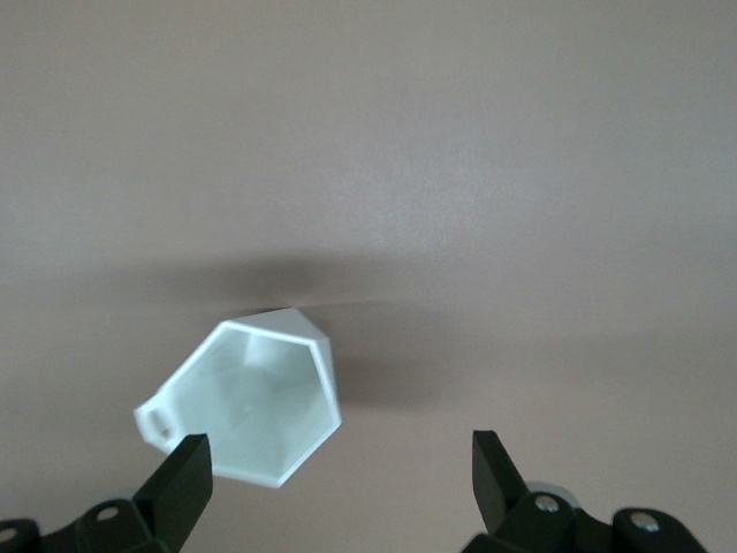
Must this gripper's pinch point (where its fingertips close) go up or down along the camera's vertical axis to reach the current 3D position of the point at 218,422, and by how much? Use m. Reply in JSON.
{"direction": "down", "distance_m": 0.025}

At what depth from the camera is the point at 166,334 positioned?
31.7 cm

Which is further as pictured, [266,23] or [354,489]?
[354,489]

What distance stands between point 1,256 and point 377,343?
27.0 centimetres

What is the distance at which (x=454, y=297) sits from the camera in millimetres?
320

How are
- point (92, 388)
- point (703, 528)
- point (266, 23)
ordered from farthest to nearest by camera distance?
point (703, 528)
point (92, 388)
point (266, 23)

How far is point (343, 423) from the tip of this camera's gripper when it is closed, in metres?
0.17

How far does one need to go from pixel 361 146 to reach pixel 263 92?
76 millimetres

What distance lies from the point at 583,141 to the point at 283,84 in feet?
0.69

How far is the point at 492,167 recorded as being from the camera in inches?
12.27

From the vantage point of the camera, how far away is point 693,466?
338 millimetres

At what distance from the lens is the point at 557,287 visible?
0.32 meters

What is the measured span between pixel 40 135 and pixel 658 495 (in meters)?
0.52

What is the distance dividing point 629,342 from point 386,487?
0.21 metres

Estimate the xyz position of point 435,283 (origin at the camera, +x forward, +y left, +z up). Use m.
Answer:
(0.319, -0.046, -0.004)

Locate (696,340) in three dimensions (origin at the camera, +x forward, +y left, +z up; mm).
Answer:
(328, -241, -46)

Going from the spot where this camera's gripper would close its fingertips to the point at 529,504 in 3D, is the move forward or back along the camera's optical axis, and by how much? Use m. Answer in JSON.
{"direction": "back", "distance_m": 0.060}

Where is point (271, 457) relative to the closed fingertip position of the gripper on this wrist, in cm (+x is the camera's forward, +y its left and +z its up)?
(7.5, 4.3, -3.7)

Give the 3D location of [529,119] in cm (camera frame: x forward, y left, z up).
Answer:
(30.9, -11.0, 11.1)

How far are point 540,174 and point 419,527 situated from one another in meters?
0.28

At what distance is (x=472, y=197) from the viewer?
31.3 cm

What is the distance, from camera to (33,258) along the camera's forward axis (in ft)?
1.01

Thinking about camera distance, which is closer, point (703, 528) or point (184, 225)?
point (184, 225)

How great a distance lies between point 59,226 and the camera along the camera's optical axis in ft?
1.01

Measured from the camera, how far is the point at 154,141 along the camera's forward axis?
11.94 inches

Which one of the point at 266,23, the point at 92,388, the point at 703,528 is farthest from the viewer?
the point at 703,528

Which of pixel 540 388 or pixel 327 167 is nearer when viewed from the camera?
pixel 327 167
